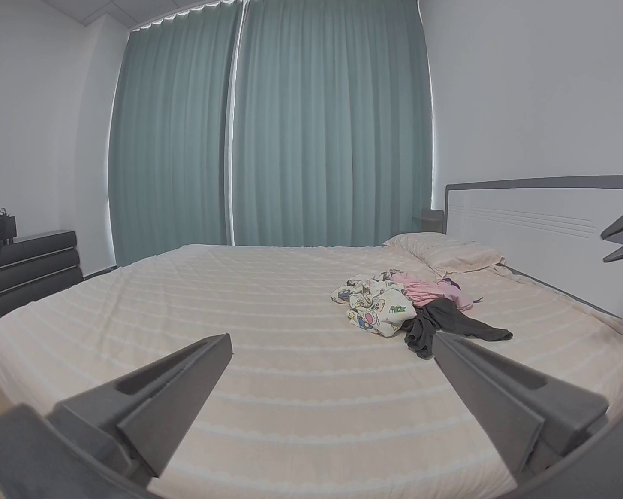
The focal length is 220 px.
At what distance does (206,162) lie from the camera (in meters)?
1.838

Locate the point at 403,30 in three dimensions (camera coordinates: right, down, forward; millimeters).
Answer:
(840, -2061, 1400)

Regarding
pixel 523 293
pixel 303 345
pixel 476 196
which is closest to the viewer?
pixel 303 345

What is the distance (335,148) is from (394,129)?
0.557m

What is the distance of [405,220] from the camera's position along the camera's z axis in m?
1.883

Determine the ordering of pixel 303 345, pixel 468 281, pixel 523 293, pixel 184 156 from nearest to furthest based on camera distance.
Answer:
1. pixel 303 345
2. pixel 523 293
3. pixel 468 281
4. pixel 184 156

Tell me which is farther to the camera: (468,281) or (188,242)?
(188,242)

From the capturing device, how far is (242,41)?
1.543m

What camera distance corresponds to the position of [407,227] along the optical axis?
6.238 ft

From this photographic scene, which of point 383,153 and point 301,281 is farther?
point 383,153

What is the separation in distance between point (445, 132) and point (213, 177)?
2007 mm

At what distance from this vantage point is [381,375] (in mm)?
413

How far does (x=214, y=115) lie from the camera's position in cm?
173.4

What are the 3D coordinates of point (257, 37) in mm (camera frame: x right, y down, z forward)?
(-553, -1959, 1529)

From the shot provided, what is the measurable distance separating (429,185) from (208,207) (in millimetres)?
2008

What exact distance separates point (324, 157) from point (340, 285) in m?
1.266

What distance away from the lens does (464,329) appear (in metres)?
0.490

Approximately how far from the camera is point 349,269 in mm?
1079

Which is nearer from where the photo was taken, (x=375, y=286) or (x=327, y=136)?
(x=375, y=286)

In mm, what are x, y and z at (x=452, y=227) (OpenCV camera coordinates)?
(993, -138, 1381)

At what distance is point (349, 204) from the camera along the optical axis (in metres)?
1.848

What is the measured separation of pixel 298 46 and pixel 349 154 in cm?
114.6

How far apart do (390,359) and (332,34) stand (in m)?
2.423
